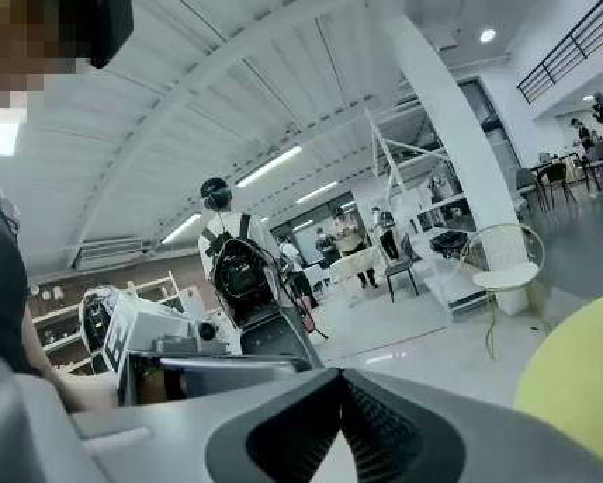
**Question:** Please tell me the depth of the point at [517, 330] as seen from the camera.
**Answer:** About 89 cm

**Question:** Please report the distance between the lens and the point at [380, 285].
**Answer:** About 362 cm

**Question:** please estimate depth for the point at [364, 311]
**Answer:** About 278 cm

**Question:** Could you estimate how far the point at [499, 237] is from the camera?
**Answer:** About 113 cm

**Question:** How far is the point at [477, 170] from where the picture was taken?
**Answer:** About 118 cm

